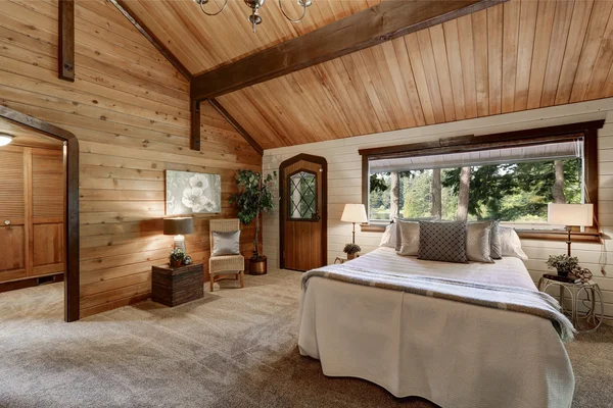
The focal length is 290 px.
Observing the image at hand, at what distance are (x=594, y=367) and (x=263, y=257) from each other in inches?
164

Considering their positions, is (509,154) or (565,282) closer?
(565,282)

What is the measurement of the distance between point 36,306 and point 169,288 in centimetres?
165

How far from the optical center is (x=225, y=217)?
4.99 m

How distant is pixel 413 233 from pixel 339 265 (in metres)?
1.19

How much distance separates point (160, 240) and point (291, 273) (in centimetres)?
218

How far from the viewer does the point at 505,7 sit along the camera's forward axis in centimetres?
253

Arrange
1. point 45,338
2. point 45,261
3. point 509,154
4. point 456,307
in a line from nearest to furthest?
point 456,307 < point 45,338 < point 509,154 < point 45,261

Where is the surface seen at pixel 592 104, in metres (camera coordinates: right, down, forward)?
(3.11, -1.08, 3.12)

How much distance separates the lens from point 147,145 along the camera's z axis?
383cm

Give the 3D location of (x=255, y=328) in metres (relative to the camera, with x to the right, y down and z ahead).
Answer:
(-0.51, 1.25, 2.87)

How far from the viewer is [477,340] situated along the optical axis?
1.61 m

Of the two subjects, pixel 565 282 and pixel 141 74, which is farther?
pixel 141 74

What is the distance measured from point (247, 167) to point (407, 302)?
4169 mm

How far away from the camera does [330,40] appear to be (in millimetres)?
2922

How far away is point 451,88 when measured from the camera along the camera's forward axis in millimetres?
3412

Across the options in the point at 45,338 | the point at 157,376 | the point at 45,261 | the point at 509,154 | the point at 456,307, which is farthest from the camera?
the point at 45,261

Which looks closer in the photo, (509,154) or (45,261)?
(509,154)

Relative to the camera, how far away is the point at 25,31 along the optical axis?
2848mm

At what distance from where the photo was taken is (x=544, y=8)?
2.47 m

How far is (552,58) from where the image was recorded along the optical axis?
2.86 m

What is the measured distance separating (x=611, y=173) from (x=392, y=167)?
241cm

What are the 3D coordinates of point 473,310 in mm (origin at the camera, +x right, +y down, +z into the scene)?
(966, 618, 1660)
